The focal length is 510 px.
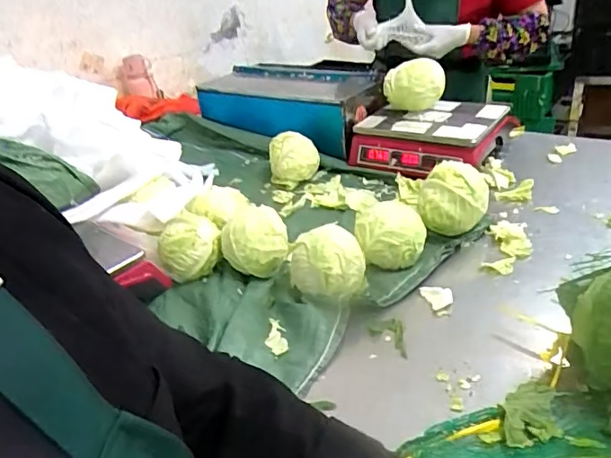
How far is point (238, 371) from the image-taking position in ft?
1.379

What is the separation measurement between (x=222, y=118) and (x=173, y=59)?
0.731 metres

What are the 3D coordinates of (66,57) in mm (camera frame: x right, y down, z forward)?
(-788, -563, 1688)

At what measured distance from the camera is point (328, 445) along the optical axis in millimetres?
392

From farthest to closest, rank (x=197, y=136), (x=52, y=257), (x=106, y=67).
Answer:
(x=106, y=67) → (x=197, y=136) → (x=52, y=257)

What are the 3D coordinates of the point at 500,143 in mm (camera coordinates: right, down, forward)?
(449, -198, 1185)

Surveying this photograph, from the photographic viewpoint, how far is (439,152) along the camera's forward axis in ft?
3.649

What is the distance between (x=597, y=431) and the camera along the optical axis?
58.0 centimetres

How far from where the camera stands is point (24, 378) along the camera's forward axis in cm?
20.8

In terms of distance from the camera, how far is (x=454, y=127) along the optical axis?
1.138 m

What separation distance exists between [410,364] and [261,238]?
0.324 meters

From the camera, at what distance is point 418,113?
1.252m

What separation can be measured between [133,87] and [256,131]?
0.627 m

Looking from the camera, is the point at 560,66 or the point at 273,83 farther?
the point at 560,66

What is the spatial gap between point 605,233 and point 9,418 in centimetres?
96.1

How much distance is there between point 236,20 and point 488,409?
2.169 meters

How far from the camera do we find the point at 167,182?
3.615ft

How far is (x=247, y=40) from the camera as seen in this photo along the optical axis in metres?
2.434

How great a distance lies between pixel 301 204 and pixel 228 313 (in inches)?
15.92

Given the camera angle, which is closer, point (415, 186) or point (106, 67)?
point (415, 186)

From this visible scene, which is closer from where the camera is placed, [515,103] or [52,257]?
[52,257]

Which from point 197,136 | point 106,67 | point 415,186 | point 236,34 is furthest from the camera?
point 236,34

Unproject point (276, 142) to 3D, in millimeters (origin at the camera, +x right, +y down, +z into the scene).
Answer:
(-70, -208, 1229)
